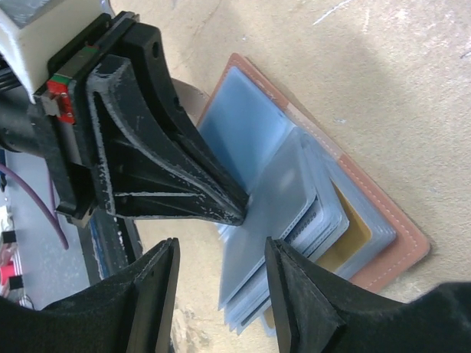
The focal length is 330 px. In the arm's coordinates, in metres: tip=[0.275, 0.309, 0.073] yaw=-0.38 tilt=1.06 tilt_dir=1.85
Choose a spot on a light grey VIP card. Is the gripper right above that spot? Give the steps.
Light grey VIP card: pixel (282, 196)
Going straight down, the gripper lands at: (267, 223)
Error right in the picture ≈ 0.007 m
Error up in the picture ≈ 0.013 m
Picture right, in the arm's axes = (cos(yaw), sin(yaw)) = (cos(-0.38), sin(-0.38)) = (0.929, -0.371)
Picture up, in the arm's axes = (-sin(yaw), cos(yaw)) = (0.371, 0.929)
Move = error right × picture right + error up × picture up = 0.007 × (0.929, -0.371) + 0.013 × (0.371, 0.929) = (0.011, 0.009) m
Target = tip + move = (0.275, 0.309) + (0.011, 0.009) = (0.286, 0.318) m
Length of the move = √(0.011² + 0.009²) = 0.014 m
Lined up (within 0.02 m)? 0.014 < 0.02, so yes
